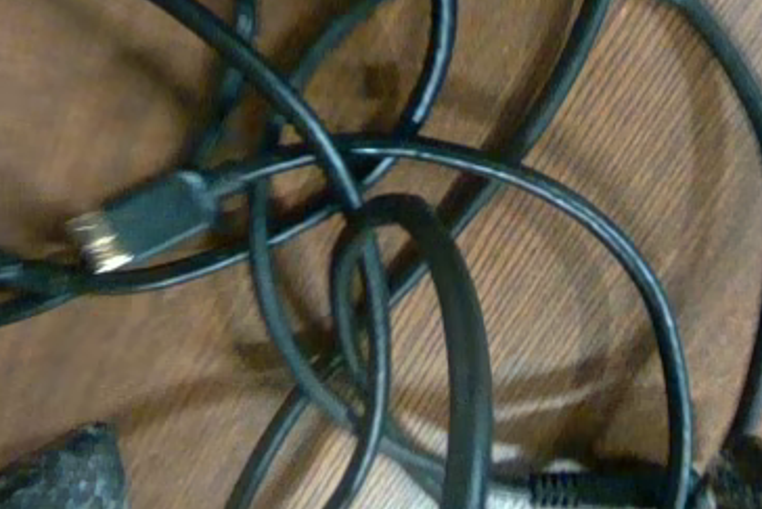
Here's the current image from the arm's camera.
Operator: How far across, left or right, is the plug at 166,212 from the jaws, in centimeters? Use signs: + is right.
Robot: -5.6
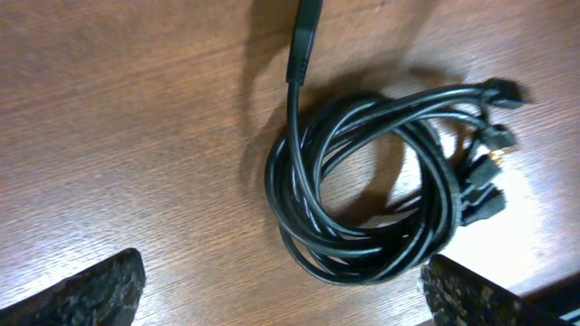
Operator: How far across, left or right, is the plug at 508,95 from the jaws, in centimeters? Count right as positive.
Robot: 12.1
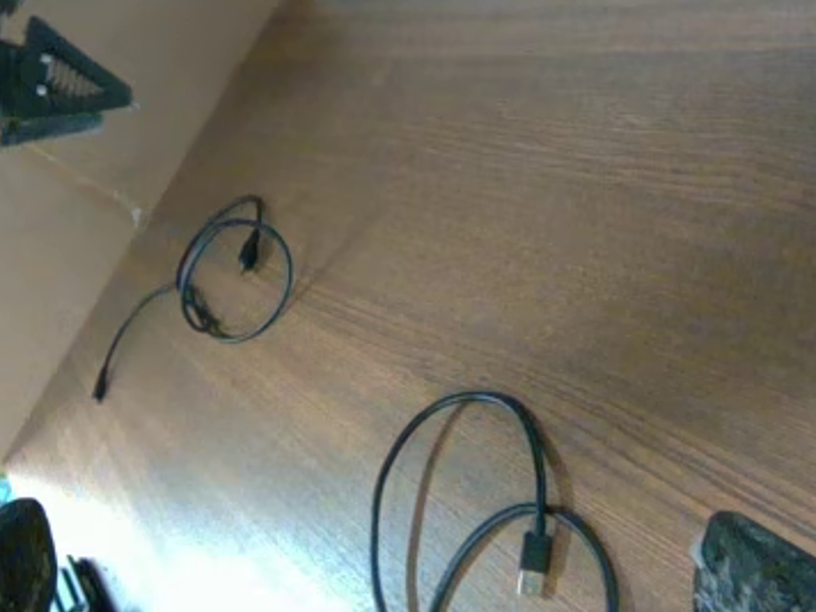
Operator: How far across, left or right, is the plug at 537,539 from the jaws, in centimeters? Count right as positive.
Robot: 8.2
